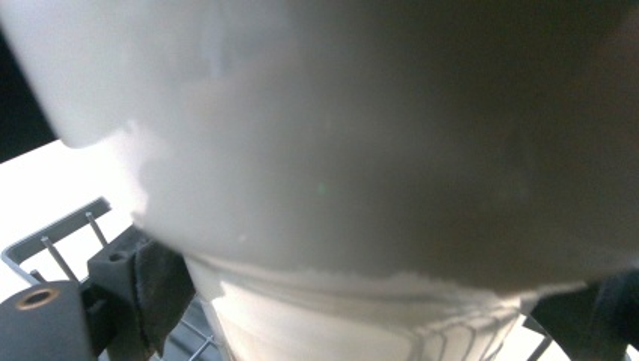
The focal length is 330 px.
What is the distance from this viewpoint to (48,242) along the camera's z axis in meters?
0.154

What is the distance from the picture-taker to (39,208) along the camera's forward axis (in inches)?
12.44

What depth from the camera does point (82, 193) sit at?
0.336 m

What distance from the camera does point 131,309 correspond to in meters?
0.064

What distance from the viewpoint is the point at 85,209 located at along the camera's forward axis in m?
0.167

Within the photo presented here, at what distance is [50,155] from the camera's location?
388 mm

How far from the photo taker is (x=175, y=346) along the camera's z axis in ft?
0.641

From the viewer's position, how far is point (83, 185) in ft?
1.136

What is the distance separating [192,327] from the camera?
0.662 ft
